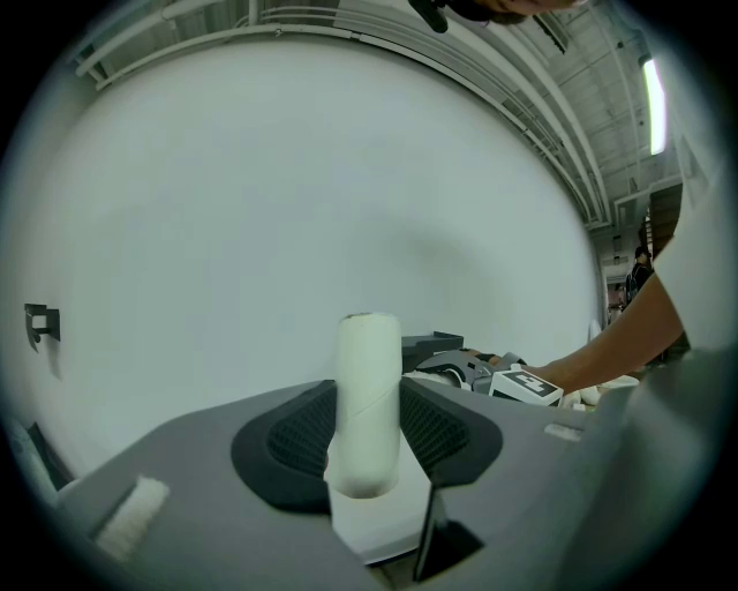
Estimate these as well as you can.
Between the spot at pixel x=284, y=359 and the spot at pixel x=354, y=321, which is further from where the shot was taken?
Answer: the spot at pixel x=284, y=359
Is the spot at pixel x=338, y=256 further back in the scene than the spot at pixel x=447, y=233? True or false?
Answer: false
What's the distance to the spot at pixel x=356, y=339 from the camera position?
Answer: 4.2 in
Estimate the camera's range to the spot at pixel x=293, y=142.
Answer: 11.9 in
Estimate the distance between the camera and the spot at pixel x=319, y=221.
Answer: 12.1 in
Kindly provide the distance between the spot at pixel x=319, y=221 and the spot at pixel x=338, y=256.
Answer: 3.1 in
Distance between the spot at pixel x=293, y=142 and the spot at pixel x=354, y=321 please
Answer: 17.3 in
